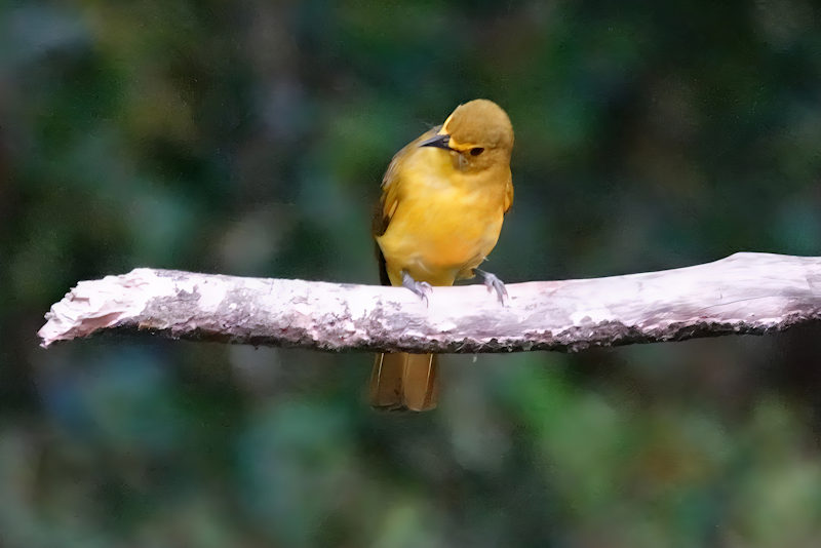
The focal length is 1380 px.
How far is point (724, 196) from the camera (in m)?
0.804
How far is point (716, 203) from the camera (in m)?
0.805
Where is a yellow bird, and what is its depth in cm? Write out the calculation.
Pixel: (440, 228)
Endpoints: (391, 409), (480, 99)
Size in pixels = sqrt((480 - 391)^2 + (409 - 99)^2) = 323 px
Physical size: about 16.2 cm
Depth = focal length * physical size / size in pixels = 1380 * 16.2 / 323 = 69.2 cm
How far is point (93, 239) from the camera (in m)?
0.753
